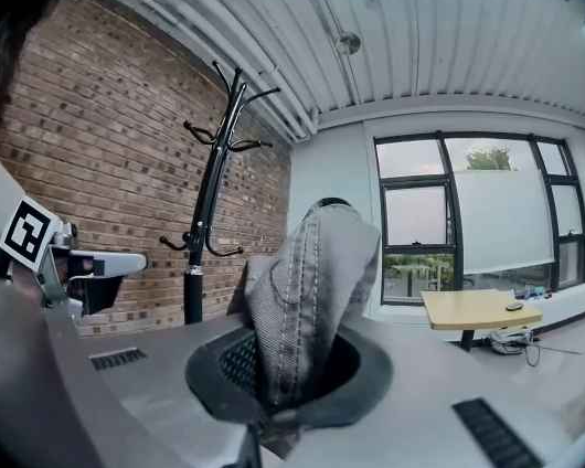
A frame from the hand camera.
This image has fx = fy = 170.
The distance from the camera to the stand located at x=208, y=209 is 43 centimetres.
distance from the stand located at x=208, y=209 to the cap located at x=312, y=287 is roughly 44 centimetres
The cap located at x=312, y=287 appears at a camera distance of 8 centimetres.
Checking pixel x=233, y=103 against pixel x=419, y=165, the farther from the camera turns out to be pixel x=419, y=165.
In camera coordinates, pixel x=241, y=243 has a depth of 147 centimetres.
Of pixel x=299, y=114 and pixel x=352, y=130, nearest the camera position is pixel x=299, y=114.
